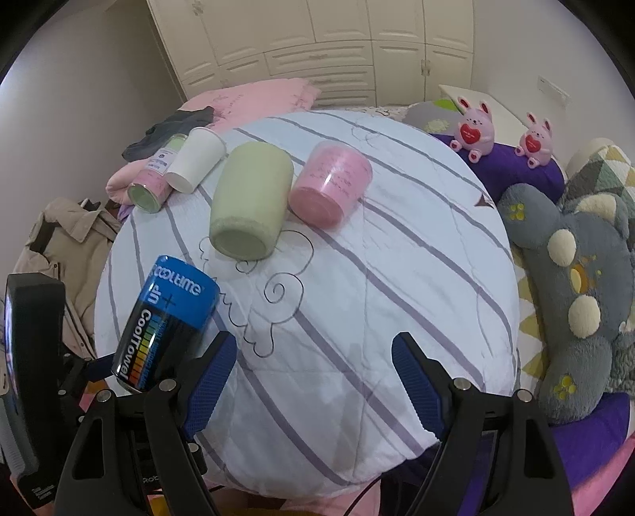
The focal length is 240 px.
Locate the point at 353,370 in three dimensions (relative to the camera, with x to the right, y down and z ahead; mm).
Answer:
(29, 70, 163)

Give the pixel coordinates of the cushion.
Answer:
(377, 286)

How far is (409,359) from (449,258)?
0.139 metres

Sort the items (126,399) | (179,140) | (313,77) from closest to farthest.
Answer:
(126,399) < (179,140) < (313,77)

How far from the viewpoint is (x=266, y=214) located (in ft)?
0.648

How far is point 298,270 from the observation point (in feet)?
0.706

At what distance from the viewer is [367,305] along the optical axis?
0.187 metres

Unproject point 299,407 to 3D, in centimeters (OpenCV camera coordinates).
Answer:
(-1.0, 9.5, 15.5)

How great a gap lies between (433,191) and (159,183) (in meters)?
0.364

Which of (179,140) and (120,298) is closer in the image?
(120,298)

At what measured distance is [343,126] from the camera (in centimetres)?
34.3

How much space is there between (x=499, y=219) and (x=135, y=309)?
1.185 ft

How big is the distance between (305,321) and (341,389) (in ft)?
0.197

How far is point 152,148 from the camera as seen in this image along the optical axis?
0.801m

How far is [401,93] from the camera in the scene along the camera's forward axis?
1429 millimetres

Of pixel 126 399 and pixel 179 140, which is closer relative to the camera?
pixel 126 399

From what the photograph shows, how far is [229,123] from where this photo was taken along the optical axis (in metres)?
0.853

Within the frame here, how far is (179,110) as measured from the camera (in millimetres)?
1013

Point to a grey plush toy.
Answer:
(576, 302)
